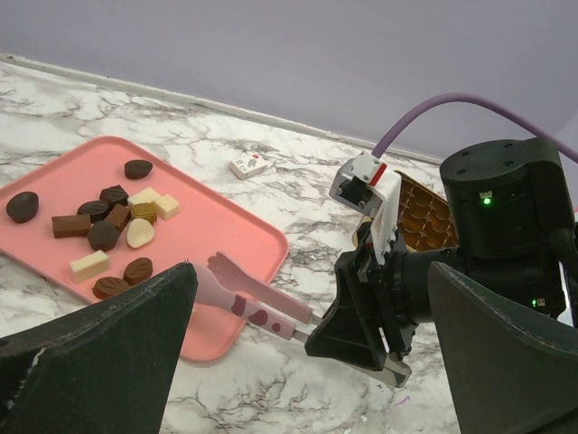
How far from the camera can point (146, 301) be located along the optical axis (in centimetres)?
11.2

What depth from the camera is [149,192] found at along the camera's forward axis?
522mm

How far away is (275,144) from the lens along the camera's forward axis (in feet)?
2.363

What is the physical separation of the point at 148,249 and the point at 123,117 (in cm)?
25.5

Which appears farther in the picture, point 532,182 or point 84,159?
point 84,159

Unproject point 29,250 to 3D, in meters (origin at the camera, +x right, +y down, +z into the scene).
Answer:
(-0.269, 0.035, 0.434)

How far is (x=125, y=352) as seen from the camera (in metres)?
0.101

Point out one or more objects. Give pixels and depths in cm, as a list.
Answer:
- pink tray (215, 226): 54.0 cm

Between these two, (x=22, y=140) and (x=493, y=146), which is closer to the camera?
(x=493, y=146)

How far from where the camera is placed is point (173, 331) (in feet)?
0.427

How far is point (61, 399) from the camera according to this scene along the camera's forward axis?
7.8cm

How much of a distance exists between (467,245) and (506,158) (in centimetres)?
6.4

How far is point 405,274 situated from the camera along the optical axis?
0.291 metres

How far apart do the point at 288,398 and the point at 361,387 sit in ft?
0.307

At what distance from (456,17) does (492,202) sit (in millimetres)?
594

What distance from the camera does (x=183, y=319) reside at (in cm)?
14.0

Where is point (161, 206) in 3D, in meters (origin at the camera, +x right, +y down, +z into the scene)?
(-0.159, -0.013, 0.512)

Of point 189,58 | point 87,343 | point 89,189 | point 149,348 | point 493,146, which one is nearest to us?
point 87,343
